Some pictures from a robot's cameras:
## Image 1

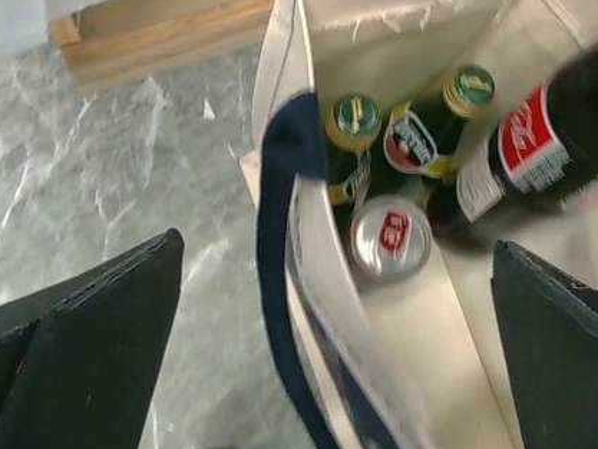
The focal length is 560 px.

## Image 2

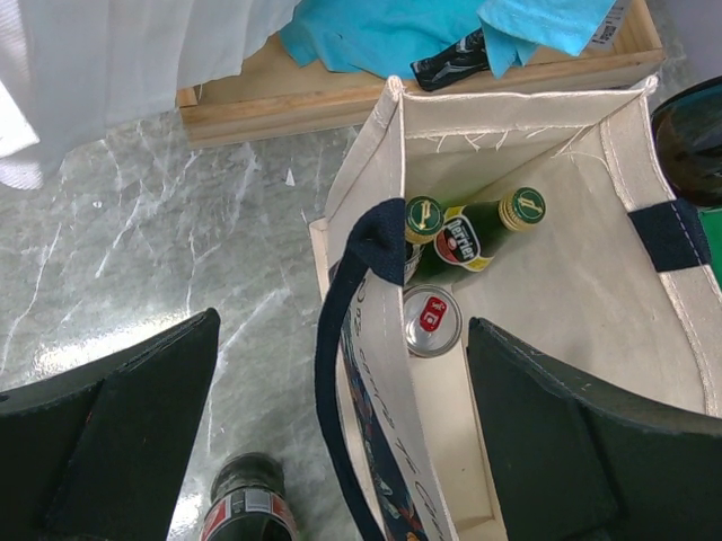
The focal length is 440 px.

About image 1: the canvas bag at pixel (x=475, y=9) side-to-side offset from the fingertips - 6.3 centimetres right
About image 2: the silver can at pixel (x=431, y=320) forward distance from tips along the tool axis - 9.3 centimetres
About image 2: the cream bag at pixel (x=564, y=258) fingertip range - 22.4 centimetres
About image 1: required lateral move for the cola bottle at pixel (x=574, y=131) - right
